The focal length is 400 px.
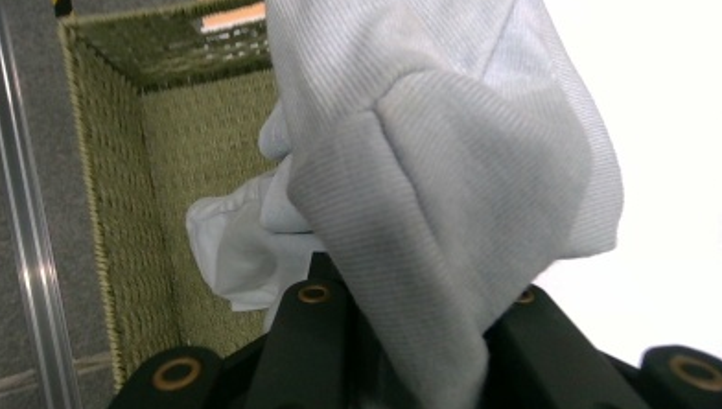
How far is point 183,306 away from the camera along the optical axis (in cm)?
39.3

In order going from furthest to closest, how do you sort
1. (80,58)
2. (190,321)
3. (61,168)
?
(61,168), (190,321), (80,58)

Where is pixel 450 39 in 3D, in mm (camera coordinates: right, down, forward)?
(17, -32, 78)

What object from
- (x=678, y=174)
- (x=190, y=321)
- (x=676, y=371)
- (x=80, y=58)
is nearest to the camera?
(x=676, y=371)

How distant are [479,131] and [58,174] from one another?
1351mm

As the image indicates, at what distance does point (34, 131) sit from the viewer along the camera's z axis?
1107 millimetres

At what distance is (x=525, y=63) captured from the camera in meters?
0.079

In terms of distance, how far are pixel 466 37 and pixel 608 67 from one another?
0.454 metres

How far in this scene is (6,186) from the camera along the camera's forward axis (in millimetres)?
1069

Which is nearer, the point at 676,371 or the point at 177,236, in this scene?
the point at 676,371

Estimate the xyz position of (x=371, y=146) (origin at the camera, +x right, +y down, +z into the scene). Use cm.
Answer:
(0.2, -0.9, 6.3)

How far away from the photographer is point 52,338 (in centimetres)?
104.1

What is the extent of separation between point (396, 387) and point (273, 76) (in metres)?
0.395

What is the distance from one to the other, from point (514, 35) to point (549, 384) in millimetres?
64

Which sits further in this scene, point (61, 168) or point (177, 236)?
point (61, 168)

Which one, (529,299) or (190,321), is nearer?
(529,299)

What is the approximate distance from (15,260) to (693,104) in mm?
1463

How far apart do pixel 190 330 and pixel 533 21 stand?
404 millimetres

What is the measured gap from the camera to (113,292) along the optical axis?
0.943 feet

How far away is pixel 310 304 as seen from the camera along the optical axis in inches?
2.97

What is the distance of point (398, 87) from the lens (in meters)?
0.066

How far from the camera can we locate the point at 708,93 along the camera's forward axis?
0.441 metres

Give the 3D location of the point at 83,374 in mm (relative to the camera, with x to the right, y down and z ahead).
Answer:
(-740, 455, 1037)
